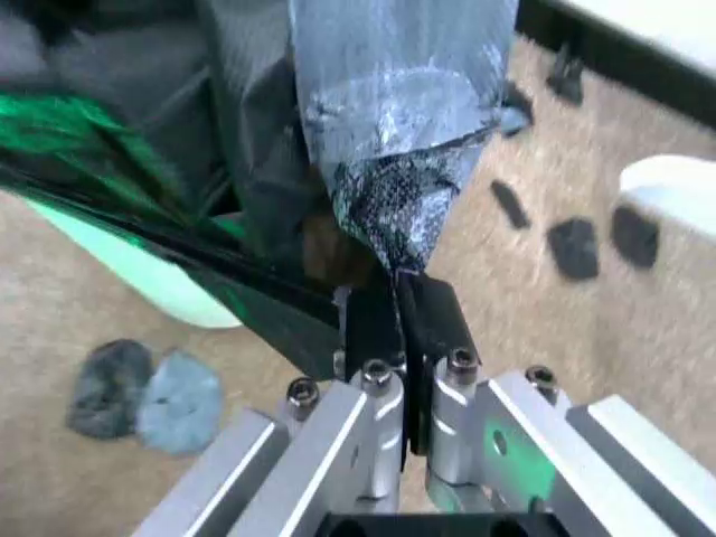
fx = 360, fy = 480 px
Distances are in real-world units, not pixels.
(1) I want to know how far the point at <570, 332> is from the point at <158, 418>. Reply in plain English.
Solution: The distance is about 16.0 inches.
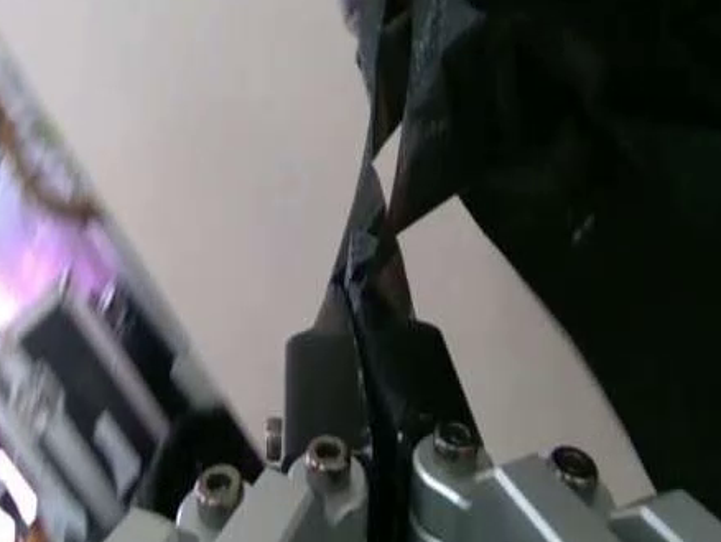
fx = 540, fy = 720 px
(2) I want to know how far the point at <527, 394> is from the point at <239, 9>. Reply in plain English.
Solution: The distance is about 12.6 inches.
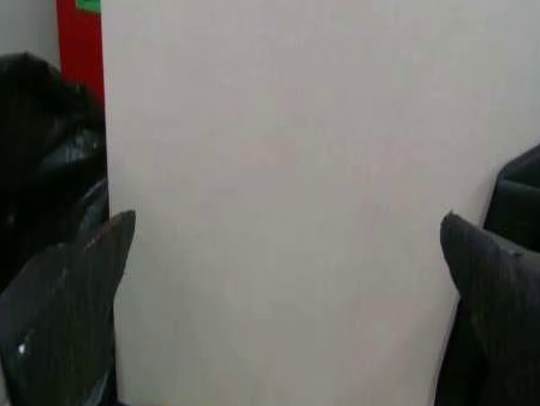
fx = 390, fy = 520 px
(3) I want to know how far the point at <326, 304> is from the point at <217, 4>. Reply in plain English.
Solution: The distance is about 11.8 inches.
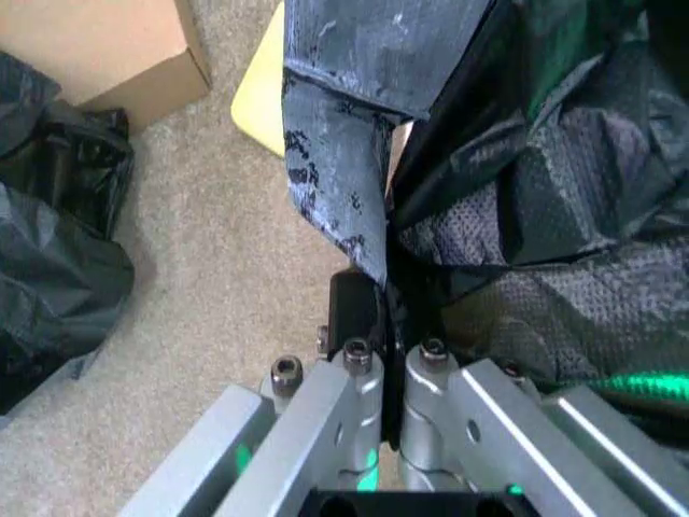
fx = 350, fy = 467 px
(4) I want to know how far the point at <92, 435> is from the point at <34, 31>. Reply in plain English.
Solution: The distance is about 11.4 inches.
